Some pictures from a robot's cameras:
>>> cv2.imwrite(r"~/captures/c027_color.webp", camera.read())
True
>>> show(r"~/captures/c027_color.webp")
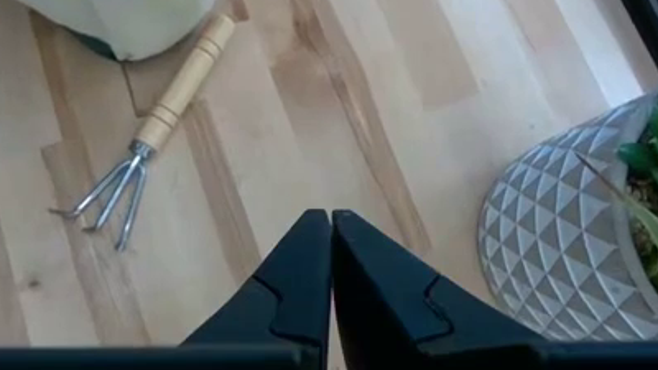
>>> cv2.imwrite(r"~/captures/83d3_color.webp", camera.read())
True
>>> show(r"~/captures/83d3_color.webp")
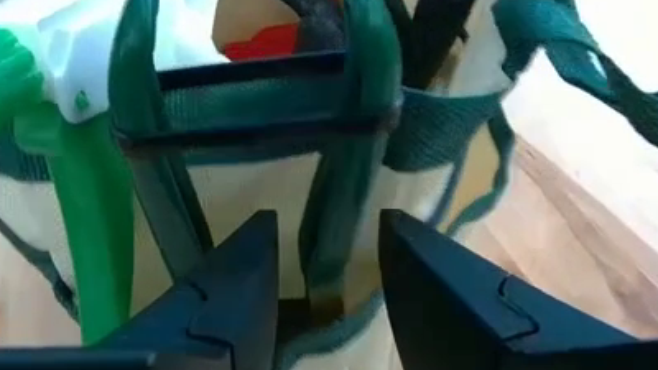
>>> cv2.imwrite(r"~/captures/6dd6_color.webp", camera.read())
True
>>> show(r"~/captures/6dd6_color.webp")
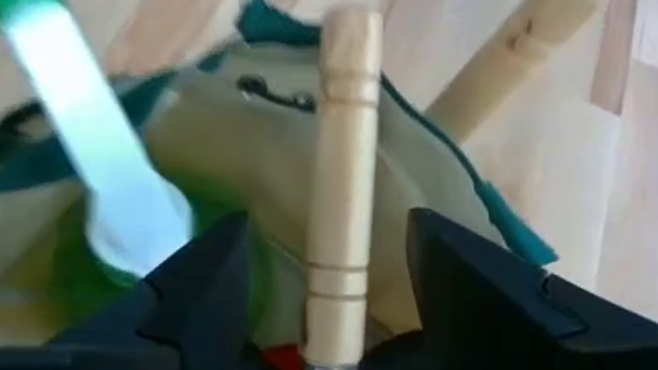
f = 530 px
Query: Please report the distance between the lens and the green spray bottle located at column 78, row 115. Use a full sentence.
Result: The depth of the green spray bottle located at column 78, row 115 is 10.8 centimetres.
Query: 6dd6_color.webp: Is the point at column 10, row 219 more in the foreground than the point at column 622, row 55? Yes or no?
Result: Yes.
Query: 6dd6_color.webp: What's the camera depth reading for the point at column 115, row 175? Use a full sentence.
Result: From the lens, the point at column 115, row 175 is about 11.2 centimetres away.
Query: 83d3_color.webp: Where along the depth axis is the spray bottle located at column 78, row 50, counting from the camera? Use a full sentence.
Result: The range from the camera to the spray bottle located at column 78, row 50 is 8.6 centimetres.
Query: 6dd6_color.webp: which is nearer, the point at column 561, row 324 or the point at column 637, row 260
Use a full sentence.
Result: Measured from the camera, the closer of the point at column 561, row 324 and the point at column 637, row 260 is the point at column 561, row 324.
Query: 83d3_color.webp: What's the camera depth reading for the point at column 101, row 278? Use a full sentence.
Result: The distance between the camera and the point at column 101, row 278 comes out to 11.0 centimetres.
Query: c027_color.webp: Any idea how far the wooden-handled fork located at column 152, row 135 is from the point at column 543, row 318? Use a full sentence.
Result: The wooden-handled fork located at column 152, row 135 and the point at column 543, row 318 sit about 23.5 centimetres from each other.
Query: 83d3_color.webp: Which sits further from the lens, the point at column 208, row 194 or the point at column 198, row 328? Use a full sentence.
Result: Between the point at column 198, row 328 and the point at column 208, row 194, the more distant from the lens is the point at column 208, row 194.
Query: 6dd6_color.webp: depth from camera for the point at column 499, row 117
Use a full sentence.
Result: The distance between the lens and the point at column 499, row 117 is 33.6 centimetres.
